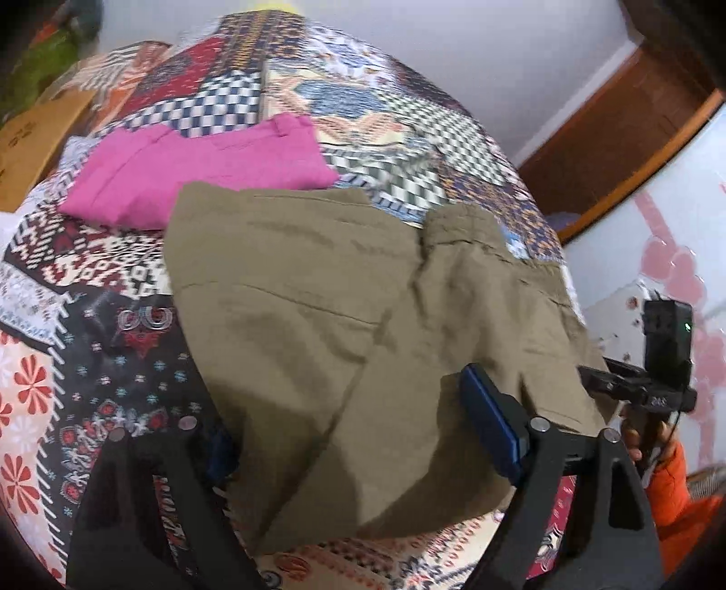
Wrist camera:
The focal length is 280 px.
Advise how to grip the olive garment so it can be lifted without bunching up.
Pinch it at two separate points along one edge and lift slowly so the fabric hangs flat.

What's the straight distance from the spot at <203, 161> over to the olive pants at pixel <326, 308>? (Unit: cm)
~20.0 centimetres

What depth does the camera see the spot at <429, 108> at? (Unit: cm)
Around 44.3 centimetres.

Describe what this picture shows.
An olive garment lies partly lifted in front of a folded pink cloth on a patchwork-patterned bedspread, with black gripper parts in the foreground and another gripper and an orange sleeve at the right.

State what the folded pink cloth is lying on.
The folded pink cloth is lying on a colorful patchwork-patterned cover.

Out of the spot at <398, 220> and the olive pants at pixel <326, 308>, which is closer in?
That would be the olive pants at pixel <326, 308>.

